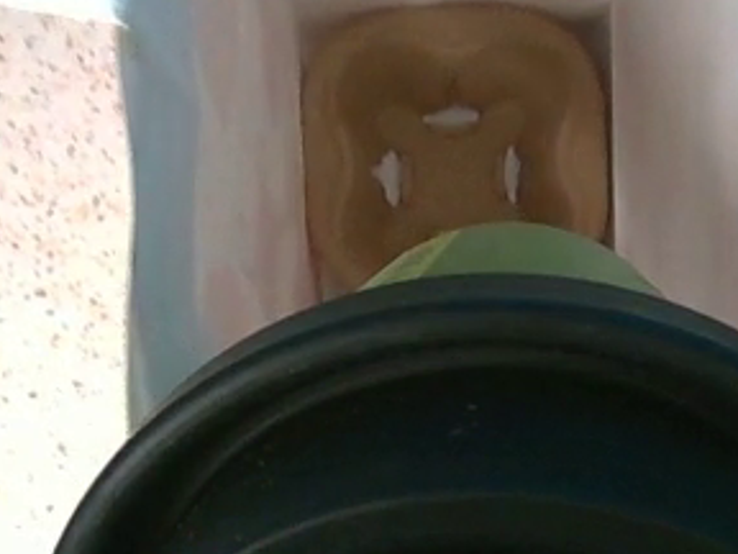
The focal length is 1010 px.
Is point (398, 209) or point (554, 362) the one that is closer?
point (554, 362)

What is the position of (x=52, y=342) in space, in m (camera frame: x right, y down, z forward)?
(-0.122, 0.027, 0.408)

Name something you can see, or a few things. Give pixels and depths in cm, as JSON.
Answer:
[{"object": "cardboard carrier", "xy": [454, 167], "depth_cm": 39.5}]

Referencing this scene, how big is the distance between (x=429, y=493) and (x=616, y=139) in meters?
0.316

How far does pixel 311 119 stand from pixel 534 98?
82mm

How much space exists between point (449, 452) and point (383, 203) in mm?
318

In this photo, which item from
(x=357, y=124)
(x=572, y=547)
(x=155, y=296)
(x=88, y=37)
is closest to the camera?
(x=572, y=547)

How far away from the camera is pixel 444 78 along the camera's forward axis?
37.5 centimetres

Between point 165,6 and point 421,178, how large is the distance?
0.250 metres

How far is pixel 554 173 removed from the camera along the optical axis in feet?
1.249

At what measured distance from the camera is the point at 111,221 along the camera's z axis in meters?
0.409

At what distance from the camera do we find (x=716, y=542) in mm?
65

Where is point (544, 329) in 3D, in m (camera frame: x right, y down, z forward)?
(0.014, 0.004, 0.076)

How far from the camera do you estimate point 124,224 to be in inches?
16.10

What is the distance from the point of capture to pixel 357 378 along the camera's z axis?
0.079 metres

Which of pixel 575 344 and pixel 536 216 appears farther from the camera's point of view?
pixel 536 216

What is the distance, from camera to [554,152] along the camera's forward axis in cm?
38.0

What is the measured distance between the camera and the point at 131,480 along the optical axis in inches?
3.30
